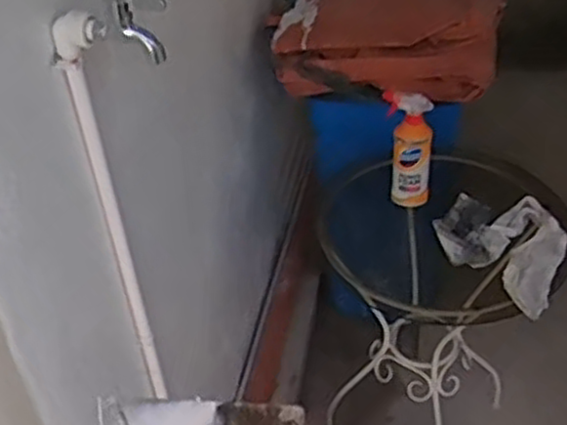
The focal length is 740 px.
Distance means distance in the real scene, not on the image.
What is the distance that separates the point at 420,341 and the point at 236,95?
93.6 centimetres

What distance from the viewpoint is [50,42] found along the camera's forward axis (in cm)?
80.4

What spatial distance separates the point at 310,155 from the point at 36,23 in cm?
100.6

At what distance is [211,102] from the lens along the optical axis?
149.2 centimetres

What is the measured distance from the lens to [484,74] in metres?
1.49

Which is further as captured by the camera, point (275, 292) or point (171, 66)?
point (275, 292)

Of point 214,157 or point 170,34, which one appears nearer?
point 170,34

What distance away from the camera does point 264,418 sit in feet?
1.12

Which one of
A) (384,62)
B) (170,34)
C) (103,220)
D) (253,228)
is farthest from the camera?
(253,228)

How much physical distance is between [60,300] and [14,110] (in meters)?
0.27

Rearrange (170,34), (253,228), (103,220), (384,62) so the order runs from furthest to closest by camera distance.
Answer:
(253,228), (384,62), (170,34), (103,220)

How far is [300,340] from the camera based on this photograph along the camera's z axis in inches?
73.93

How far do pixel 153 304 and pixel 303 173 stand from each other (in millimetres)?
465

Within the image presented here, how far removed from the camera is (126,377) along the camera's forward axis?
3.600ft

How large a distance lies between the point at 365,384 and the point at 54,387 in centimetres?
100.5

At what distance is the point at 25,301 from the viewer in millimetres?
827

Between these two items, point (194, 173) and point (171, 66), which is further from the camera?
point (194, 173)

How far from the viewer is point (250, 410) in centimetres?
34.0

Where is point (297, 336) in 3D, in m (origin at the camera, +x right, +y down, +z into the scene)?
(0.034, 0.314, 1.879)

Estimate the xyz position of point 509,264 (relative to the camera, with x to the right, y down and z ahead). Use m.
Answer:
(0.401, 0.091, 1.323)

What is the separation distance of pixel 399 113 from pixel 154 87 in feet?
1.54

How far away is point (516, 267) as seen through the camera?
1.31 m

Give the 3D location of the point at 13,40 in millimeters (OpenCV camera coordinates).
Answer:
(-274, -174, 736)
